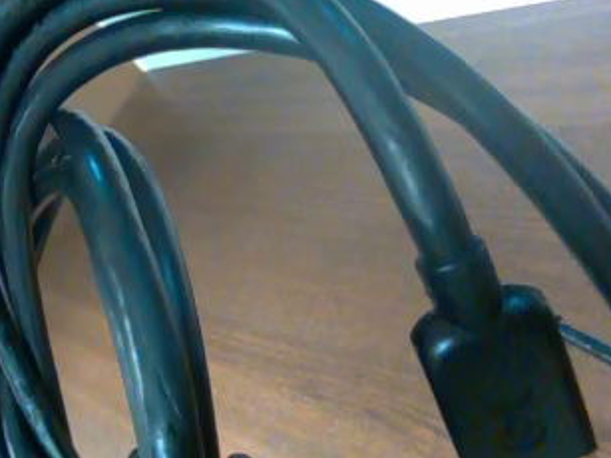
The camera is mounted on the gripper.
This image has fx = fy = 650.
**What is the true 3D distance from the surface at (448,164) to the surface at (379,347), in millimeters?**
179 millimeters

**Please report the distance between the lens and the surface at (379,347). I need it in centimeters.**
52.3 centimeters

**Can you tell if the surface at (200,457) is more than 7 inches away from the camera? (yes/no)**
no

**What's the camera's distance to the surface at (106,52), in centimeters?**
9.8 centimeters

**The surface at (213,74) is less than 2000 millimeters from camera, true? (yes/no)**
yes

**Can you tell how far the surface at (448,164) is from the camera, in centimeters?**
59.5 centimeters

